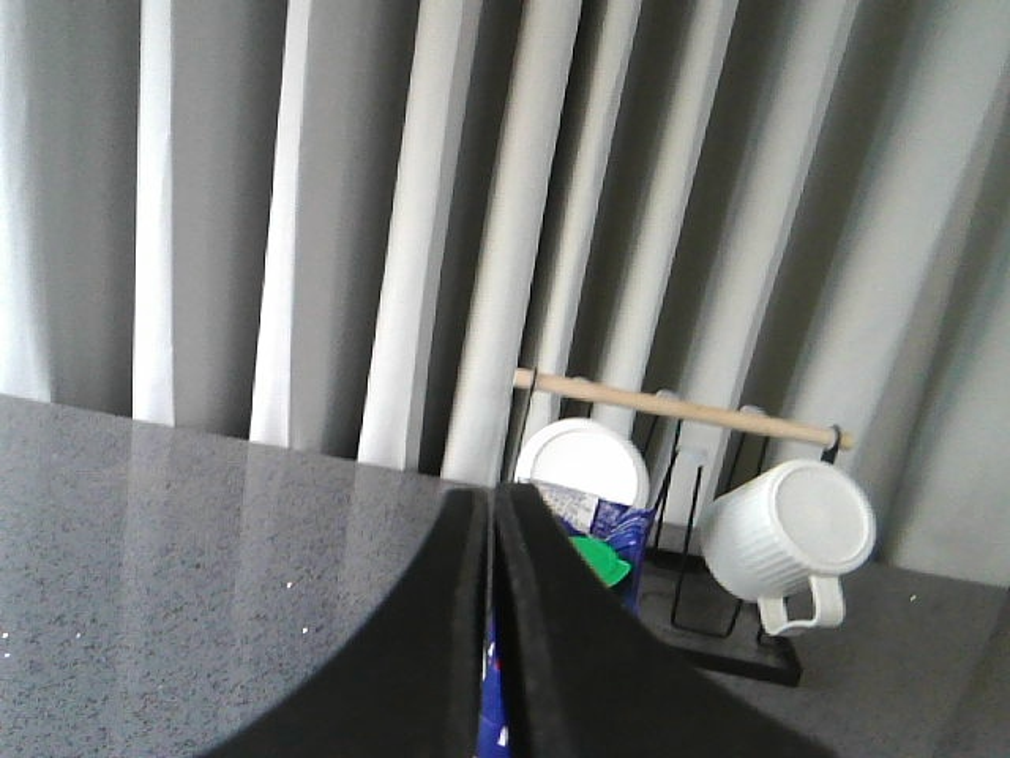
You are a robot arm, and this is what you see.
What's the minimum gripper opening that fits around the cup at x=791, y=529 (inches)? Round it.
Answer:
5in, roughly.
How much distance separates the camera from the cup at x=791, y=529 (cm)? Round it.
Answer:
The depth is 48cm.
